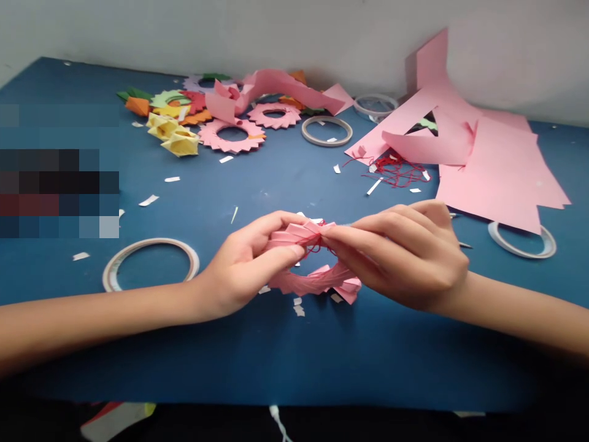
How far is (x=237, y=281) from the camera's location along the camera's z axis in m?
0.116

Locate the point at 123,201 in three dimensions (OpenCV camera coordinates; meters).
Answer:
(-0.223, -0.034, 0.249)

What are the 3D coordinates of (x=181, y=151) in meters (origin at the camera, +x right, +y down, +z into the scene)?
(-0.163, -0.134, 0.277)

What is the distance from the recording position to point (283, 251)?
13.0cm

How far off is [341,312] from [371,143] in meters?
0.341

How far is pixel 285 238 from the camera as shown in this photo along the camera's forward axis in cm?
15.5

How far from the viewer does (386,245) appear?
4.36 inches

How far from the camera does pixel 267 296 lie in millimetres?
210

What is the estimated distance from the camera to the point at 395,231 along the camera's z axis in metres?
0.111

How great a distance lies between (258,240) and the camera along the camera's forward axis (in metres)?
0.146

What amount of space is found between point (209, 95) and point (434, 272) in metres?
0.390

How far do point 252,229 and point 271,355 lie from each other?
0.579 feet

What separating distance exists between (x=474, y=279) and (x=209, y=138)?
378 mm

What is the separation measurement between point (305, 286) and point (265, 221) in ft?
0.295

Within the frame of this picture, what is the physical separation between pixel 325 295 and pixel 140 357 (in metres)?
0.197

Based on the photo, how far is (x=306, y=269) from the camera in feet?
0.760

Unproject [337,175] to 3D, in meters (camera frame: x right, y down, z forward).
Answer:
(0.066, -0.092, 0.296)

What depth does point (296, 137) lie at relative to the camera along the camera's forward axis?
1.063ft
